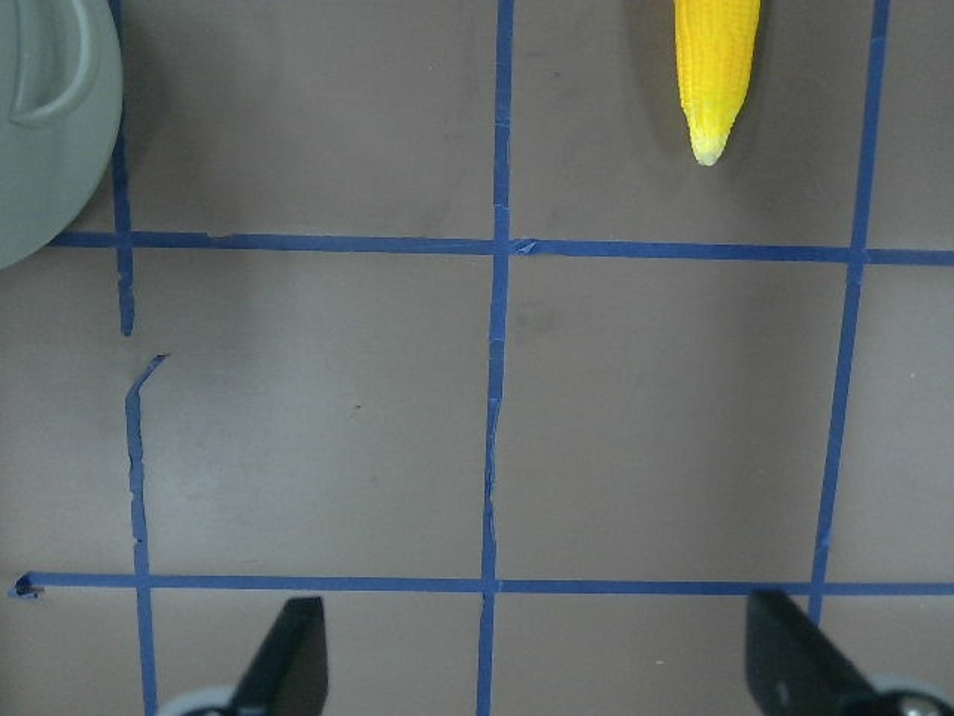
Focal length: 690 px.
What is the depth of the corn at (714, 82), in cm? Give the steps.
Real span ≈ 3.9 cm
Edge pixels: (678, 82), (747, 82)
Span in the image = 747 − 678 = 69 px
Depth = focal length × real span ÷ span in the image = 690 × 3.9 ÷ 69 = 39.0 cm
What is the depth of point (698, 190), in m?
0.45
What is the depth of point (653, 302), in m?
0.46
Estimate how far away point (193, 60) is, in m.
0.43
